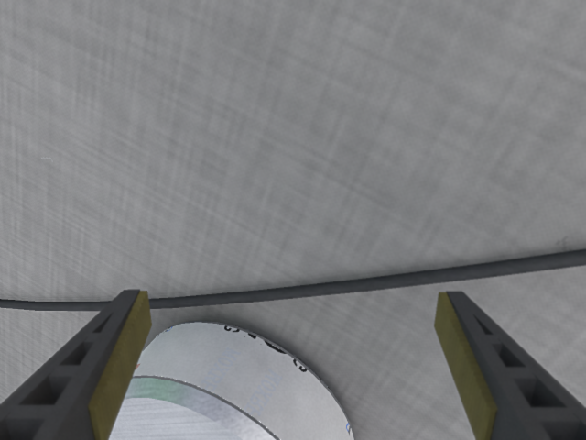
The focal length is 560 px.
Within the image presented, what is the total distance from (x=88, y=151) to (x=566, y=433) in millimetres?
148

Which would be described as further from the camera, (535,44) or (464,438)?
(464,438)

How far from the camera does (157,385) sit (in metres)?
0.162

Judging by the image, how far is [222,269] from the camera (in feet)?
0.572

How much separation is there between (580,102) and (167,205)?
0.115 meters

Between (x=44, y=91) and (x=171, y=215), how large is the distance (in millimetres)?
53

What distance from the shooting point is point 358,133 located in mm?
132

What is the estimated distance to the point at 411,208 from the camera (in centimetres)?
13.6

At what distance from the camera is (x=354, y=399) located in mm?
179

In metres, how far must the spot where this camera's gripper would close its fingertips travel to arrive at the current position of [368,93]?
0.051

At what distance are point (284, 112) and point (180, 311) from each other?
88mm

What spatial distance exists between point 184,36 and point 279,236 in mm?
59

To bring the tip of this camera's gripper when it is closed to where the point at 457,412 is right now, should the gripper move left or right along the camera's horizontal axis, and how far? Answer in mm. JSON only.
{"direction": "right", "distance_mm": 48}

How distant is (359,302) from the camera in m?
0.158

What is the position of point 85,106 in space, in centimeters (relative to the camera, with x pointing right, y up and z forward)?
(-6.1, 3.3, 16.4)

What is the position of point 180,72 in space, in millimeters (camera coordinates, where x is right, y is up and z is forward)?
(-29, 38, 145)

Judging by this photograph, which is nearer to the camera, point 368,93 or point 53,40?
point 368,93

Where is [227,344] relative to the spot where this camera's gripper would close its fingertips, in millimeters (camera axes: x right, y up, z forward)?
(-20, -20, 53)

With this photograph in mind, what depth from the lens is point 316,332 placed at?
0.171 metres

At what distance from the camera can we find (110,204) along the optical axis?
0.594ft

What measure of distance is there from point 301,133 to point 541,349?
8.1 cm

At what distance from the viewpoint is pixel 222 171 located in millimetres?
155

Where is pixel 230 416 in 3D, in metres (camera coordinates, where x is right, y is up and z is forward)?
(-0.017, -0.054, 0.154)

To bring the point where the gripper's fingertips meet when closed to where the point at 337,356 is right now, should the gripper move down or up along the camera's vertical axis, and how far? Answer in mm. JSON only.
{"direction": "down", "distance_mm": 23}

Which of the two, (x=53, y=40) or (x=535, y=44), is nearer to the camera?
(x=535, y=44)
